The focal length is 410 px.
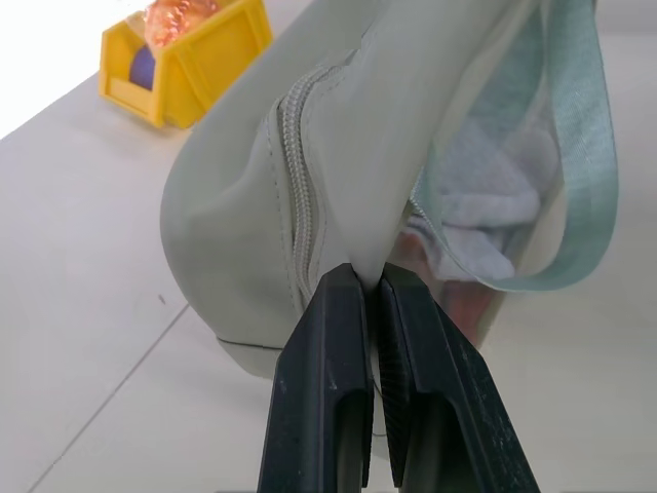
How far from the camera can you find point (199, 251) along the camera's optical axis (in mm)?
122

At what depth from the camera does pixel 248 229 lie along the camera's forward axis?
114 millimetres

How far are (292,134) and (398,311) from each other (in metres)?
0.06

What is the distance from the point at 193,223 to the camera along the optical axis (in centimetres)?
11.7

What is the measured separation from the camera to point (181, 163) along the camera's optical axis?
0.12m

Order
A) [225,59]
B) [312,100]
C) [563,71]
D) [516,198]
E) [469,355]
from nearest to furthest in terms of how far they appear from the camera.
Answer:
[469,355] → [312,100] → [563,71] → [516,198] → [225,59]

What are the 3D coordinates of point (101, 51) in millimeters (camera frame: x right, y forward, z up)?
(-241, 424, 208)

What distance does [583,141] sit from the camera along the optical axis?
0.18 metres

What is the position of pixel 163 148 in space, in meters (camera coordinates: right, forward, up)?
(-0.164, 0.401, 0.099)

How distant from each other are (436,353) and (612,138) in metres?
0.17

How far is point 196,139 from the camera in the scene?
126 mm

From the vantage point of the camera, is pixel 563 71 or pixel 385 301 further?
pixel 563 71

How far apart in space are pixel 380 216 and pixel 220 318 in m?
0.08

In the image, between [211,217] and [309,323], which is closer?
[309,323]

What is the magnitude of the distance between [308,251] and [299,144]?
1.11 inches

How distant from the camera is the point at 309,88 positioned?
4.27 inches

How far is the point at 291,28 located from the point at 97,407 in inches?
9.46

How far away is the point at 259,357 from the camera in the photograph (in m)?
0.15

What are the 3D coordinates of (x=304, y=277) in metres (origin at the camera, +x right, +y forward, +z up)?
(-0.007, 0.115, -0.008)

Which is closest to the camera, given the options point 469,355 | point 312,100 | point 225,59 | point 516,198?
point 469,355

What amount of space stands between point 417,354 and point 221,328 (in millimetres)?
94

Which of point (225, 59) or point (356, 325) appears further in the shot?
point (225, 59)

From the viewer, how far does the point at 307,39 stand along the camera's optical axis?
139 mm
